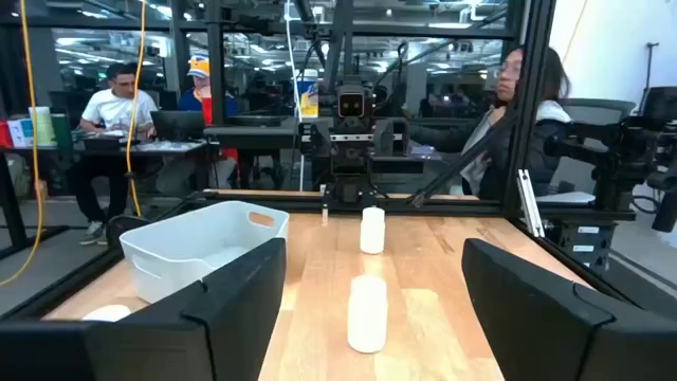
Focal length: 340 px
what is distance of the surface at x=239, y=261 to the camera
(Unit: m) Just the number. 0.083
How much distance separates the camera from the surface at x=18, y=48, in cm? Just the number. 295.8
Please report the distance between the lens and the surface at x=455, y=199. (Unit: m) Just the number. 0.811
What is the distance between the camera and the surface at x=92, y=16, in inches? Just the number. 120.3
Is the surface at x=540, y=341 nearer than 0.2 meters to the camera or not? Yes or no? yes
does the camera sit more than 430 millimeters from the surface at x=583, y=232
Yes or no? yes
